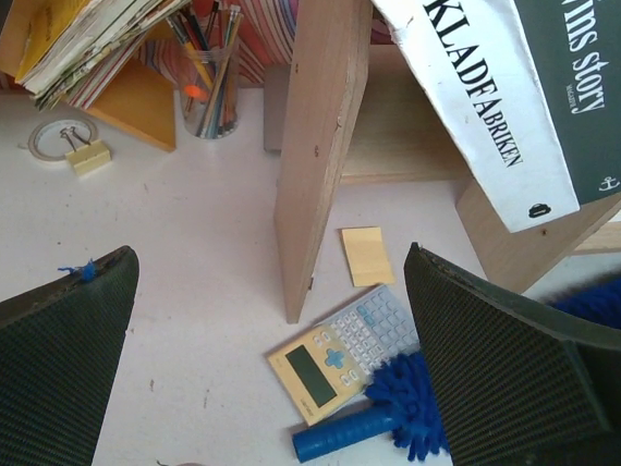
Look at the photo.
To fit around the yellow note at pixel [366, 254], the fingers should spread 5 cm.
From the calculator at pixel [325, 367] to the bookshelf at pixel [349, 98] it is 30 cm.
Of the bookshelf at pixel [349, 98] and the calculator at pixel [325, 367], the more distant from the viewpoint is the calculator.
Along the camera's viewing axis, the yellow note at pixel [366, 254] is 53 cm out.
